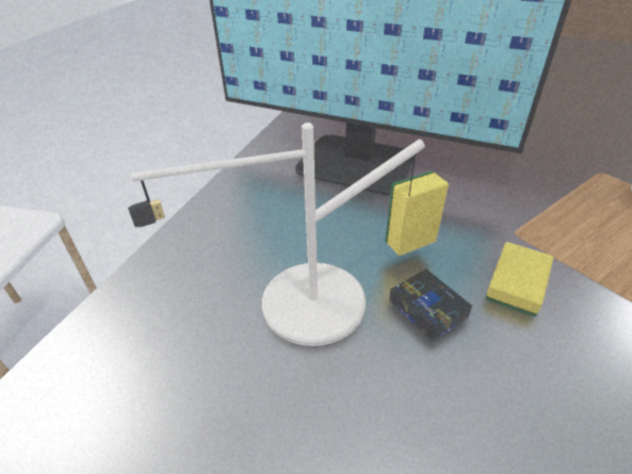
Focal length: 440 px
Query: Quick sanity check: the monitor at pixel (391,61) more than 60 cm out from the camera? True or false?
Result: True
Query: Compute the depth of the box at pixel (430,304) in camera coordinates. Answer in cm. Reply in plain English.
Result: About 60.4 cm.
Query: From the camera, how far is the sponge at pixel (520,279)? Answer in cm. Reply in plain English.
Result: Roughly 63.2 cm.
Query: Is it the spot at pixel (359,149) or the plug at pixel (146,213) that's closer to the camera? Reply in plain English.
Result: That's the plug at pixel (146,213).
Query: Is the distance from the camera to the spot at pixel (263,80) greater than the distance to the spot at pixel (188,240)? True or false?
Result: True
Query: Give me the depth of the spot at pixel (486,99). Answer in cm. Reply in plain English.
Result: That's 73.6 cm.
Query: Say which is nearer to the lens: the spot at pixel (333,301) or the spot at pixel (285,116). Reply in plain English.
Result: I'd say the spot at pixel (333,301).
